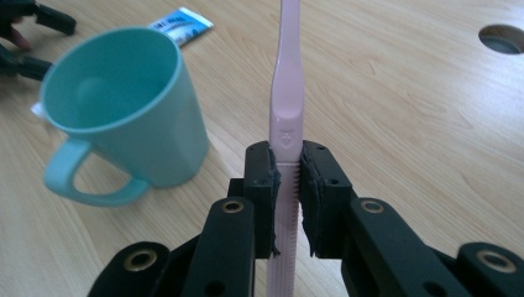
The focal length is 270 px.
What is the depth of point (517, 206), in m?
0.200
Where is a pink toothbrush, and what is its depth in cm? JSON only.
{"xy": [286, 109], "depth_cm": 8.4}
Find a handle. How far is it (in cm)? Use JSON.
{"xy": [73, 151], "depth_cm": 14.7}
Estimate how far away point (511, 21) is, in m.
0.301
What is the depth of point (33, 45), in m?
0.356
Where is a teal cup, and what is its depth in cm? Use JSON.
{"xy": [119, 97], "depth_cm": 21.6}
